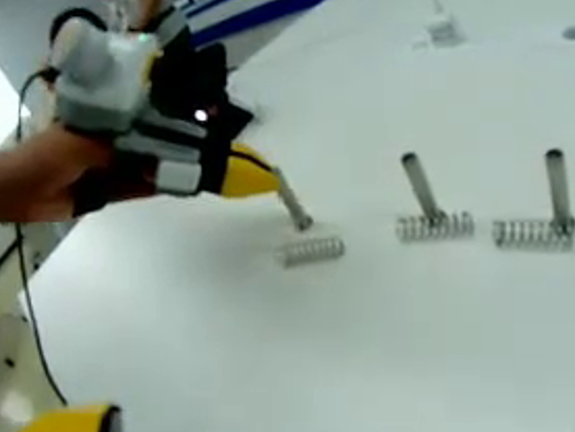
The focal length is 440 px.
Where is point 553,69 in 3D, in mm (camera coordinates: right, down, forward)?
(255, -144, 350)

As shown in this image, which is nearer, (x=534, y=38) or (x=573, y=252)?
(x=573, y=252)

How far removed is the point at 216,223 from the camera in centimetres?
45.1

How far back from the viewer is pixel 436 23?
1.537 ft

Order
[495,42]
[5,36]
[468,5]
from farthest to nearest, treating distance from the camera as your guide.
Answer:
[5,36] > [468,5] > [495,42]

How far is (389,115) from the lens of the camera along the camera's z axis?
1.434ft

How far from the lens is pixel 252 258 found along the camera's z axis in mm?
375

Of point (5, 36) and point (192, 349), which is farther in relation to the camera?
point (5, 36)

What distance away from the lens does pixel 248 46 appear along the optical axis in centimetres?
345.8

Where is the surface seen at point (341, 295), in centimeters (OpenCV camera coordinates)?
(3.6, 5.5, 29.2)

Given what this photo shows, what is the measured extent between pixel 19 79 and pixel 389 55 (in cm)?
421.1

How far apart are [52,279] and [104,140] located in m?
0.42

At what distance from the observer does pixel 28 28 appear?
3.49 m

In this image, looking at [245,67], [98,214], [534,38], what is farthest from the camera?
[245,67]

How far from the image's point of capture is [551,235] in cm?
23.2

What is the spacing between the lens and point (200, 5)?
11.084ft

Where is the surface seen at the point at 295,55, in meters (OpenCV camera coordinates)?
(0.010, -0.294, 0.763)

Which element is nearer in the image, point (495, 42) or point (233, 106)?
point (495, 42)

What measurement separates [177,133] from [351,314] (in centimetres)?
19.3

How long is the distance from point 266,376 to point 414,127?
263mm

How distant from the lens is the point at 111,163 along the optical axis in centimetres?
29.2

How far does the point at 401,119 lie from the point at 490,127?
10.1cm

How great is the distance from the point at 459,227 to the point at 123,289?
35.5 cm
